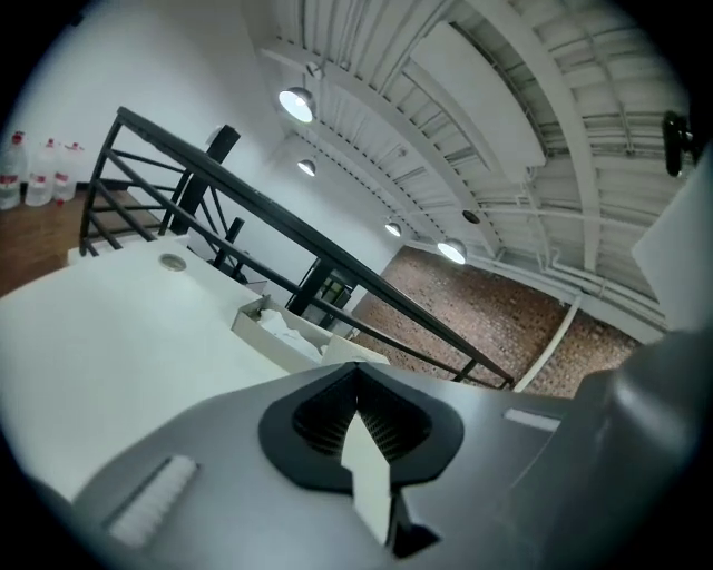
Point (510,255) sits 279 cm from the camera.
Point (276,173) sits 487 cm from the camera.
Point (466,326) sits 294 cm from the camera.
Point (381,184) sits 396 cm from the camera.
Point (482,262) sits 323 cm from the camera.
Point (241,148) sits 294 cm from the camera.
